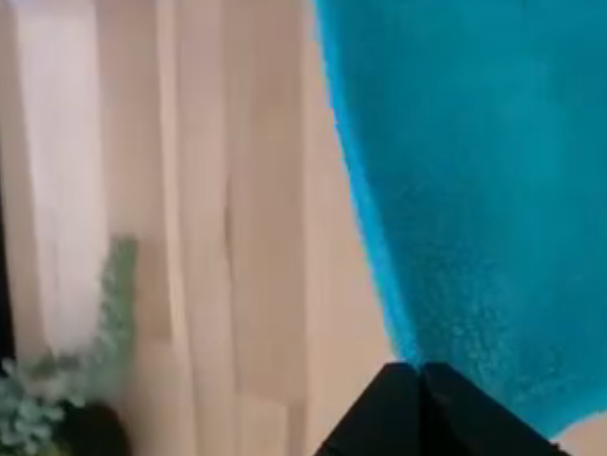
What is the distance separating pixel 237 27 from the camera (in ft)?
1.195

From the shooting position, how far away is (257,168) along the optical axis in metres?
0.363

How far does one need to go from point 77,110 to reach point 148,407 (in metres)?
0.188

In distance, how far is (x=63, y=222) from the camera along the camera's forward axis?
0.444 m

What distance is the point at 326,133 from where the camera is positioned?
0.340 metres

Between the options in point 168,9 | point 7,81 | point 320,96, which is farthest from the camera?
point 7,81

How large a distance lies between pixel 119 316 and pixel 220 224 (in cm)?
9.3

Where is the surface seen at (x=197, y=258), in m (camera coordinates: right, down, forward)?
(-0.060, 0.018, 0.389)

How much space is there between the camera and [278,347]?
0.364 m

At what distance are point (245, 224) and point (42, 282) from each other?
0.173 m

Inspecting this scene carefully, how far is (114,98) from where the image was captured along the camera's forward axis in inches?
16.29

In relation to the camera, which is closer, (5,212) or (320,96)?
(320,96)

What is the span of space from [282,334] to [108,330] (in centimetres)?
11.9

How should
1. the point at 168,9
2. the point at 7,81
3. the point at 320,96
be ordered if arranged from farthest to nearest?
the point at 7,81 > the point at 168,9 > the point at 320,96

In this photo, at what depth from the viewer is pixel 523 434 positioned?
0.076m

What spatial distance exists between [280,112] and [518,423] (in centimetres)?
29.0

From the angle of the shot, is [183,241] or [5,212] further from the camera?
[5,212]

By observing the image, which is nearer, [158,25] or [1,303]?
[158,25]

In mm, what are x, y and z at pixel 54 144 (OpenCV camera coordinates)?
(-157, -52, 443)

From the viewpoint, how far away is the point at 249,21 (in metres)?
0.360

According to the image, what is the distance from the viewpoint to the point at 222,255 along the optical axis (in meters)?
0.380

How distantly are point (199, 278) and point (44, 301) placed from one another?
0.136 m

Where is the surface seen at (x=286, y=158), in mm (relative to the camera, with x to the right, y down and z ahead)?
(-8, -35, 353)
